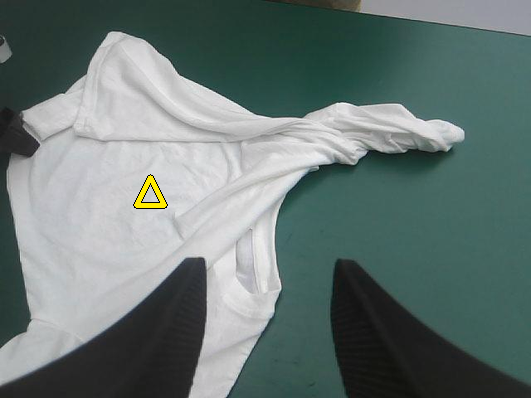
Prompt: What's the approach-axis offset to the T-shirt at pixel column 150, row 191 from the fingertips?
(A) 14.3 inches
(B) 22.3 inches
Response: A

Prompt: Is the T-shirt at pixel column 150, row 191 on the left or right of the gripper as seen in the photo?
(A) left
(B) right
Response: A

